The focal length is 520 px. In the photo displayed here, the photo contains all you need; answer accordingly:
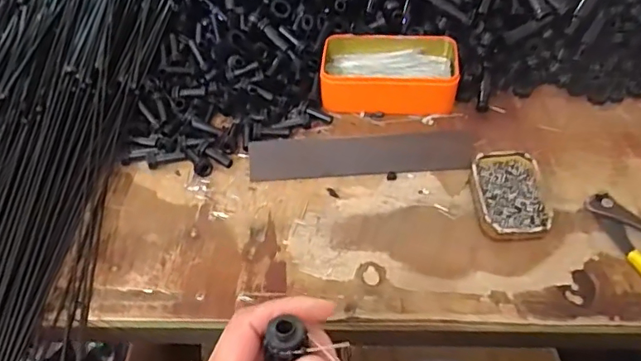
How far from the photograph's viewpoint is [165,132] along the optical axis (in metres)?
0.54

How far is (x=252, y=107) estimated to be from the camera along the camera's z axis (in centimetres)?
57.3

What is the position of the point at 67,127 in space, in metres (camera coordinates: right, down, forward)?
(-0.249, -0.052, 0.511)

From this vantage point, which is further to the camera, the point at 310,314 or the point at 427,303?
the point at 427,303

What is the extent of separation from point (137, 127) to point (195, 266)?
184 millimetres

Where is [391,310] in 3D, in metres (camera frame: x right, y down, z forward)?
(0.058, 0.107, 0.425)

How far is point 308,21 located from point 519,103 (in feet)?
0.82

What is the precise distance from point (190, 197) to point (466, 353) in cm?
76.3

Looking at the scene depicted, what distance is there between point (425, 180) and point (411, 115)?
89 millimetres

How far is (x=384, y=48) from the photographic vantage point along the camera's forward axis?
585mm

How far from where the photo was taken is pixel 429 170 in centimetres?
51.1

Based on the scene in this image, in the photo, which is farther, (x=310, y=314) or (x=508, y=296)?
(x=508, y=296)

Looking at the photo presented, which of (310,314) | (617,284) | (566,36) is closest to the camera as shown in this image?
(310,314)

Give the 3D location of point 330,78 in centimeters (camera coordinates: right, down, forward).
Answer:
(1.0, -10.9, 55.2)

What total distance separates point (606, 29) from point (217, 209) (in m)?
0.47

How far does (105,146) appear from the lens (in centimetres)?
51.1

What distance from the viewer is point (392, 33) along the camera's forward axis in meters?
0.58

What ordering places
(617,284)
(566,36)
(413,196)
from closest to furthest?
(617,284), (413,196), (566,36)

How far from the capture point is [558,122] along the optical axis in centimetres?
54.0

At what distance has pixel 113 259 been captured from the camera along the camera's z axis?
469mm

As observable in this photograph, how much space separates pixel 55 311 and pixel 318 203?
0.25 m

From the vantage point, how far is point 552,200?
0.48 m
